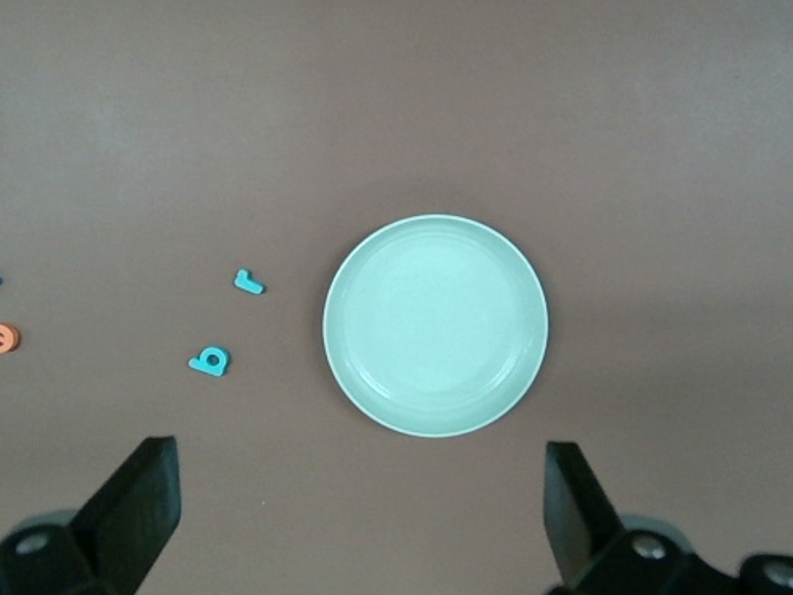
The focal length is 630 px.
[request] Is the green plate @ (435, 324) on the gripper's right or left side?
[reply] Right
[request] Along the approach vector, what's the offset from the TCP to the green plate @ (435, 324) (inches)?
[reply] About 16 inches
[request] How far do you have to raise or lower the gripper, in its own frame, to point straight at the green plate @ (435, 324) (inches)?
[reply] Down: 3 inches
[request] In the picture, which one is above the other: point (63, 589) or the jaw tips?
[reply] The jaw tips
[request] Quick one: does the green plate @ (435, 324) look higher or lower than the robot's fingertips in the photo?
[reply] Higher
